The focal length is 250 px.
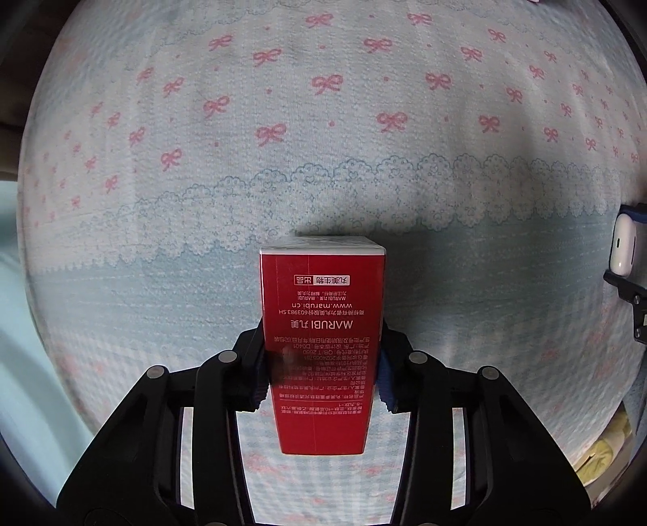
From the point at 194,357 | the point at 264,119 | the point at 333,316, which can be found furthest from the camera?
the point at 194,357

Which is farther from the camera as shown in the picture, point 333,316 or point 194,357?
point 194,357

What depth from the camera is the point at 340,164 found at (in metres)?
0.11

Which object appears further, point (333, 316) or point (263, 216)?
point (263, 216)

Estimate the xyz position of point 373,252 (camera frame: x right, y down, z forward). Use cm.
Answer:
(1.6, 0.1, 7.9)

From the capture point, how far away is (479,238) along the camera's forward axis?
107 mm

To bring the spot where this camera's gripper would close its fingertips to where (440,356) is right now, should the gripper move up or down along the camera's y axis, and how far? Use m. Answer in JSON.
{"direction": "down", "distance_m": 0.024}

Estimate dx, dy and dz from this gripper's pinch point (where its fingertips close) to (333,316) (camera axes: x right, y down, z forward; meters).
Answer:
(0.003, -0.012, -0.048)

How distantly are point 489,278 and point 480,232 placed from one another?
0.03m

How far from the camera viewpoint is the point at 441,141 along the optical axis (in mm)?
101

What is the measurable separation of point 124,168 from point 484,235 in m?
0.21

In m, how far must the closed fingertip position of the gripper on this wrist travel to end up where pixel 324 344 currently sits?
0.05

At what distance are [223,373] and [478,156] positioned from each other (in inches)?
5.63

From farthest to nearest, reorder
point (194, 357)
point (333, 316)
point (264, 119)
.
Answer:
point (194, 357) → point (264, 119) → point (333, 316)

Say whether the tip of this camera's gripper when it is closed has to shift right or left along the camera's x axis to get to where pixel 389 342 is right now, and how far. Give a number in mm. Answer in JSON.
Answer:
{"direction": "right", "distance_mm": 25}

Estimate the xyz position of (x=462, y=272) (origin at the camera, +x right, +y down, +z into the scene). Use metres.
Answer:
(0.069, 0.012, 0.110)

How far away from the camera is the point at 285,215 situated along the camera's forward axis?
0.361 feet

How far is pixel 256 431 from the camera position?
12.9 cm

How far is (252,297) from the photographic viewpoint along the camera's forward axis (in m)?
0.12

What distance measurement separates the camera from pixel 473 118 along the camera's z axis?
0.10 meters

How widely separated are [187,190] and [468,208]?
5.50 inches

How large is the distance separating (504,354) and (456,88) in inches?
6.11

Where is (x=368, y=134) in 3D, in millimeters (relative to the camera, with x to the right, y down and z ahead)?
(20, -51, 103)

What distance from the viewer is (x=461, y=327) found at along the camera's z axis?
4.47 inches

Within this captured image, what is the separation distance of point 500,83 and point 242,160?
14.9cm

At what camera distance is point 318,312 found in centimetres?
8.2
